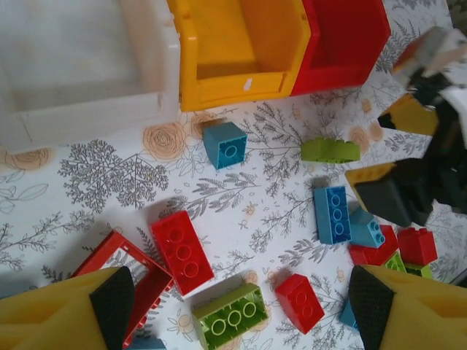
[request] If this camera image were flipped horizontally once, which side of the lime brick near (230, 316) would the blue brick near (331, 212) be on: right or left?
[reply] left
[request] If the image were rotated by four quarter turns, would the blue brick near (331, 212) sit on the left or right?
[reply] right
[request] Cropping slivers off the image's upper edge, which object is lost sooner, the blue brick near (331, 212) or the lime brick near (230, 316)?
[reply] the blue brick
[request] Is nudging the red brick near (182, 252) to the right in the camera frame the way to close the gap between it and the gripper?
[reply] yes
